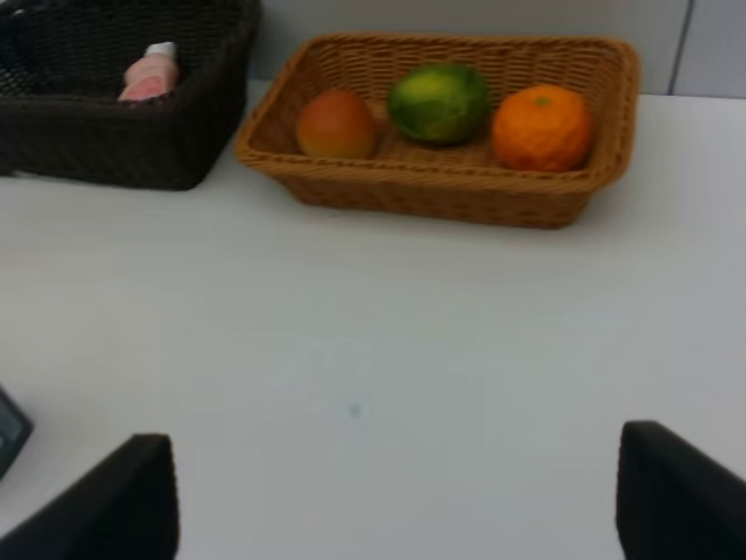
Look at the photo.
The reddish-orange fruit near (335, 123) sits 0.566m from the camera.
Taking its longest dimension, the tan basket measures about 0.301m.
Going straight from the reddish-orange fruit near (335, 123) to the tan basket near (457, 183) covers 0.131m.
